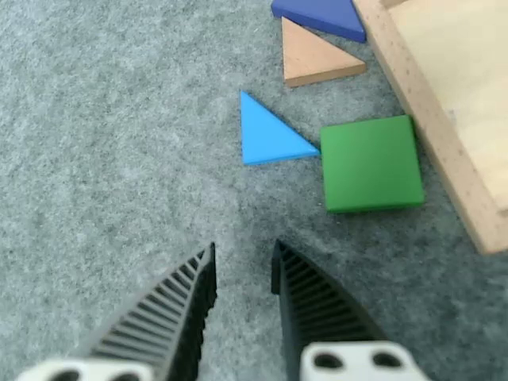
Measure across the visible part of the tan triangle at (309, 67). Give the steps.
True size ~ 2.0 cm
Edge pixels: (300, 85), (325, 40)
Size in the image = sqrt((325 - 300)**2 + (85 - 40)**2) = 51 px
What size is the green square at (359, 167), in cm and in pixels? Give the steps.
True size ~ 3.1 cm
Edge pixels: (324, 172), (417, 159)
Size in the image = sqrt((417 - 324)**2 + (172 - 159)**2) = 94 px
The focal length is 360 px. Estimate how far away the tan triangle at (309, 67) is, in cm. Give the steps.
Distance = focal length * true size / size in the image = 360 * 2.0 / 51 = 14.1 cm
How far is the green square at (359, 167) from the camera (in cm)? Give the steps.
Distance = focal length * true size / size in the image = 360 * 3.1 / 94 = 11.9 cm
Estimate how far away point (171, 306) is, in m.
0.093
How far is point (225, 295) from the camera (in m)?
0.138
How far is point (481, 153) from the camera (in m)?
0.122
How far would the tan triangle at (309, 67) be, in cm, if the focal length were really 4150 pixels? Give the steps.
Distance = focal length * true size / size in the image = 4150 * 2.0 / 51 = 162.7 cm
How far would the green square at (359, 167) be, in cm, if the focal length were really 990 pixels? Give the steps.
Distance = focal length * true size / size in the image = 990 * 3.1 / 94 = 32.6 cm
